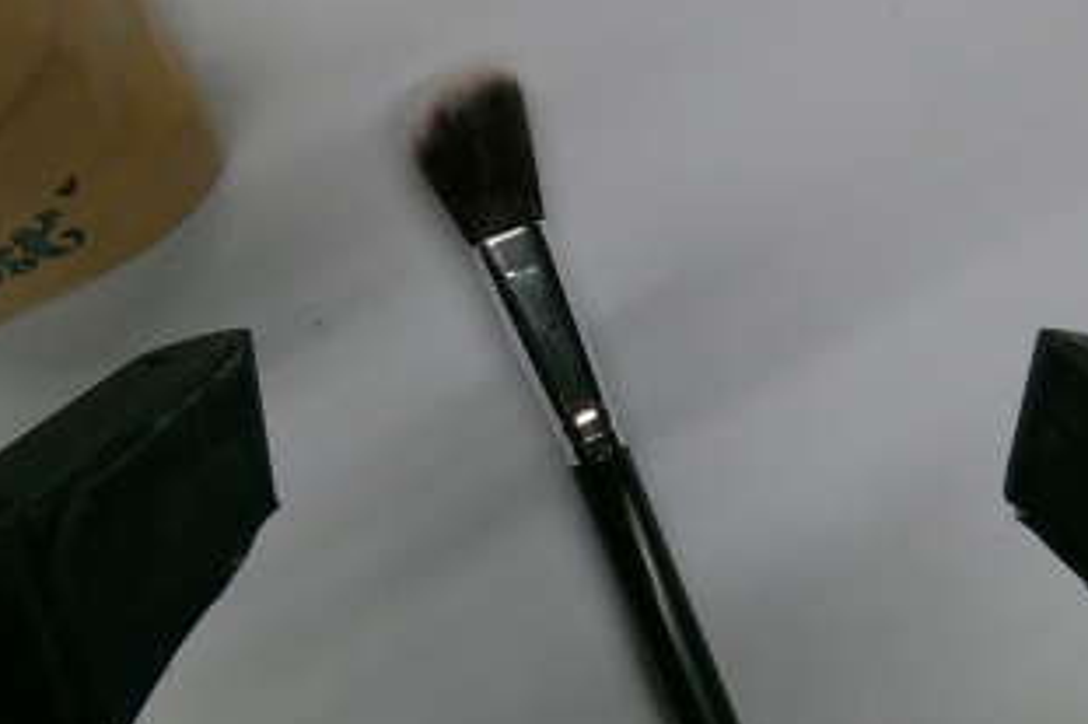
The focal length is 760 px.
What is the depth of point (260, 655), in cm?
14.2
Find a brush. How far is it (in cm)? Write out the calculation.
Position in the image: (470, 131)
Opposite edges: (452, 78), (675, 722)
Size in pixels = √((675 − 452)² + (722 − 78)²) = 682 px
Physical size ≈ 13.3 cm
Distance from the camera = focal length × physical size ÷ size in pixels = 760 × 13.3 ÷ 682 = 14.8 cm
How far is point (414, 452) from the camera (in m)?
0.15
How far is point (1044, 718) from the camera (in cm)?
15.7
